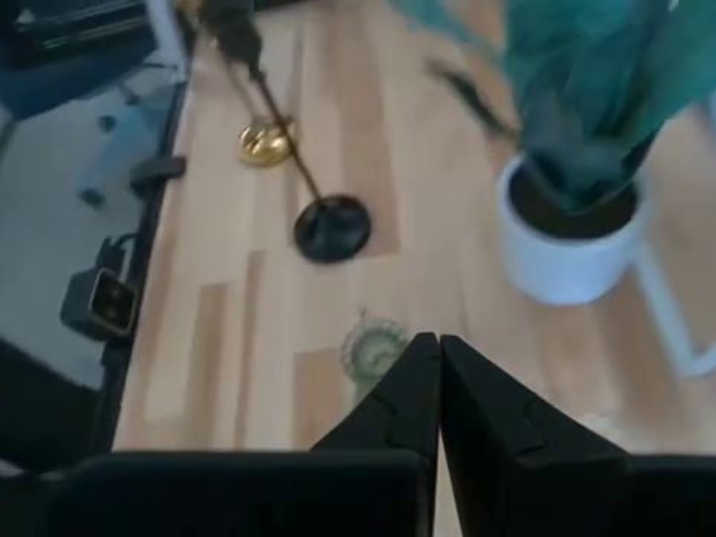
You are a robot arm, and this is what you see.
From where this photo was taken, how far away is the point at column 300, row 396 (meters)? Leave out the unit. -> 0.355
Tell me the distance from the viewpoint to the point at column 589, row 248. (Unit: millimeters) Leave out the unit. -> 279
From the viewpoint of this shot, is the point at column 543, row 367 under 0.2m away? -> No.
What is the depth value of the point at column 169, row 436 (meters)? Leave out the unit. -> 0.364
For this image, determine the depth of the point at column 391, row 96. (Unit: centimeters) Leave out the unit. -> 49.4
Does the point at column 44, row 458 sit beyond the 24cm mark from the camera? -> Yes.
